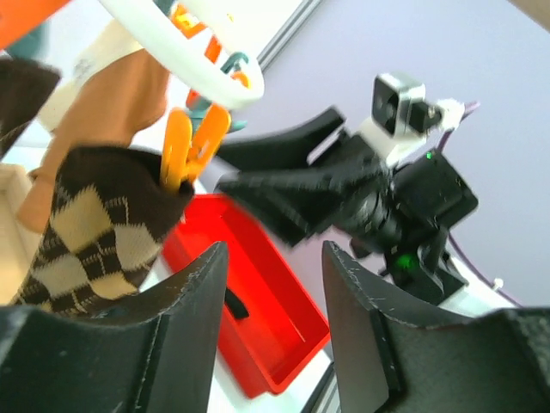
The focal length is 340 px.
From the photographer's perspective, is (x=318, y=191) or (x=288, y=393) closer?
(x=318, y=191)

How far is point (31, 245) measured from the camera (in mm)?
484

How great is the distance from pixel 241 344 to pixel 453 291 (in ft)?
1.240

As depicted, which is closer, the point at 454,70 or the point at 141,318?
the point at 141,318

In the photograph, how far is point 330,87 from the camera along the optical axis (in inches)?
32.37

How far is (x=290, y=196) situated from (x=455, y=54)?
2.122 ft

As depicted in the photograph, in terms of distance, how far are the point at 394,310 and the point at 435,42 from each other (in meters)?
0.800

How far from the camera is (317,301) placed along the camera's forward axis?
0.896 metres

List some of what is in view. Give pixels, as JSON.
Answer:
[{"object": "orange peg", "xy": [185, 151]}, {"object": "argyle sock", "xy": [95, 233]}]

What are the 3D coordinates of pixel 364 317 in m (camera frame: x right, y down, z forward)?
(0.020, 0.025, 0.076)

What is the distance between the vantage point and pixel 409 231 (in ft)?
1.087

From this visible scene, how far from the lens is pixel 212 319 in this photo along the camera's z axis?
0.382 ft

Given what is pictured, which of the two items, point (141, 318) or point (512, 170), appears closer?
point (141, 318)

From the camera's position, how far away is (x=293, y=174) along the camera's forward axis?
0.824 feet

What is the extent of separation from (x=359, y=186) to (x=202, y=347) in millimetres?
191

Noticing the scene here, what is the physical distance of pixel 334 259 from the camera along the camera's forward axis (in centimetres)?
12.0

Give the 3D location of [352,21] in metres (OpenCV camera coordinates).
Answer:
(0.180, -0.433, 0.781)

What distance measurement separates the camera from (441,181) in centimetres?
30.5
